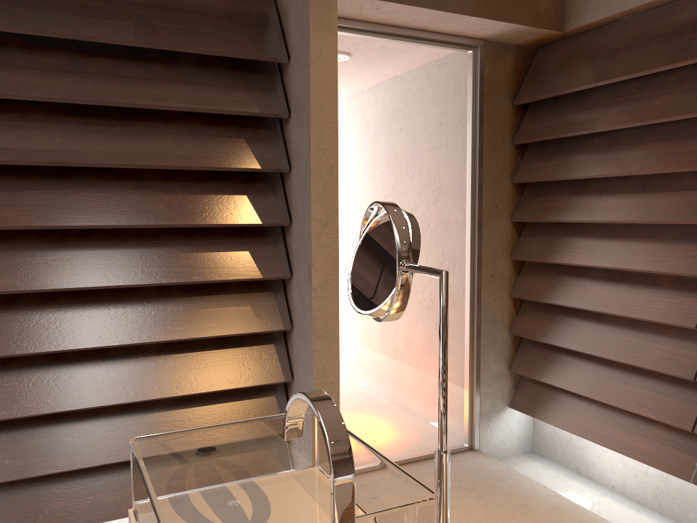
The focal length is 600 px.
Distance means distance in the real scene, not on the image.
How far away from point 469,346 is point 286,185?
1332 mm

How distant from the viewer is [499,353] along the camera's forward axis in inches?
120

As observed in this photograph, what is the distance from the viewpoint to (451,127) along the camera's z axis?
9.35ft

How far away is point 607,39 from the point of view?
8.48 ft

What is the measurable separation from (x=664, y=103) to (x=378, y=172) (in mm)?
1156

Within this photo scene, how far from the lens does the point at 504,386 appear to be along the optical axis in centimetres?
306

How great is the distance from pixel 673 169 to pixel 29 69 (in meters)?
2.19

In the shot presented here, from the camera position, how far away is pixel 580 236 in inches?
106

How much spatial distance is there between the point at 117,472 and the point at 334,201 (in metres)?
1.16

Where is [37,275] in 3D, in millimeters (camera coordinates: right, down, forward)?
(-939, 42, 1821)

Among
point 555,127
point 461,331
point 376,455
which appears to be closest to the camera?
point 376,455

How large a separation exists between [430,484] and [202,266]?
1414mm

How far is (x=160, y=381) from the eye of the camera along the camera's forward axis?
2.01m

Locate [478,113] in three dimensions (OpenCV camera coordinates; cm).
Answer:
(62, -71, 288)

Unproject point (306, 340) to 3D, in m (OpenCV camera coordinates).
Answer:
(-0.14, 0.27, 2.07)

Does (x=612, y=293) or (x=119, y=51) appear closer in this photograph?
(x=119, y=51)

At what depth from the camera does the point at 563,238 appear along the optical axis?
2777mm

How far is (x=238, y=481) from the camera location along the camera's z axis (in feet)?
3.54

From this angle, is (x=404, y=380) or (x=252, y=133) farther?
(x=404, y=380)

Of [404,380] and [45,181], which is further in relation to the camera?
[404,380]

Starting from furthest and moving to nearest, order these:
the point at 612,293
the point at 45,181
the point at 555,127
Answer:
the point at 555,127
the point at 612,293
the point at 45,181

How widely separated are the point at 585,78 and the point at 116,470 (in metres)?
2.38

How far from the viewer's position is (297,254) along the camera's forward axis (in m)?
2.12
